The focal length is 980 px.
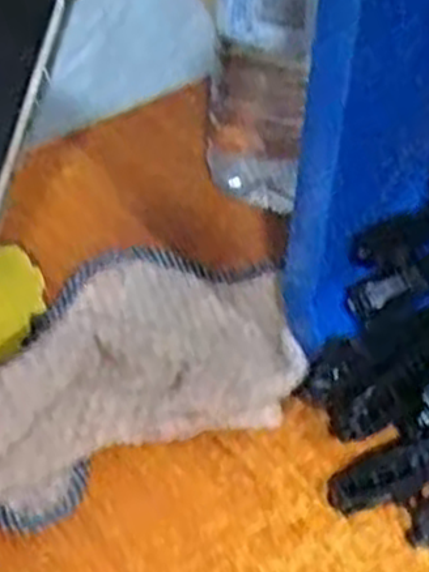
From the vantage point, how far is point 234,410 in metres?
0.407

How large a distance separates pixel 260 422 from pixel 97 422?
0.076 meters

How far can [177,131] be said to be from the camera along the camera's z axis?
561 millimetres

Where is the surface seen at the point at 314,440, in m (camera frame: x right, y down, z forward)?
(0.044, 0.068, 0.424)

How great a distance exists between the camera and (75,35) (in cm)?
72.1

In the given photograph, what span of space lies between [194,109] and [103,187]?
0.232ft

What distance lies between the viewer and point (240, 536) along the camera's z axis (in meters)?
0.391

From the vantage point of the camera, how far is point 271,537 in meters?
0.392

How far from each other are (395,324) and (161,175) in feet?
0.587

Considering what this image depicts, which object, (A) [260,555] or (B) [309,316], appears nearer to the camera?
(A) [260,555]

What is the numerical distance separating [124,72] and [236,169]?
11.80 inches

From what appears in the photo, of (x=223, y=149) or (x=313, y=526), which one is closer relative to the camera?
(x=313, y=526)

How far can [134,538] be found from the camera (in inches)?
15.36

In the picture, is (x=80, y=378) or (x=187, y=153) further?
(x=187, y=153)

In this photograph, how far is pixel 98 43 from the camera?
75.6cm

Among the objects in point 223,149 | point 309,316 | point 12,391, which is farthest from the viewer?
point 223,149

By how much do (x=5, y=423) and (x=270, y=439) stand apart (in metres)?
0.113

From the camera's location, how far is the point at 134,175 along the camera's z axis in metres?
0.556

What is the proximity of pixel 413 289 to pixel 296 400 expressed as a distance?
0.076 meters

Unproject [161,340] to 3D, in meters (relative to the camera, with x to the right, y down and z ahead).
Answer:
(-0.023, 0.023, 0.425)

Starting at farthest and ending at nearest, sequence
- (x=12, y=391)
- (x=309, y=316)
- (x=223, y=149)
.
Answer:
(x=223, y=149), (x=309, y=316), (x=12, y=391)

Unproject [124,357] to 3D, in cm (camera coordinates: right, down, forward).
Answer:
(-3.7, 2.9, 40.8)

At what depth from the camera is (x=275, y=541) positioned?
39.1 cm
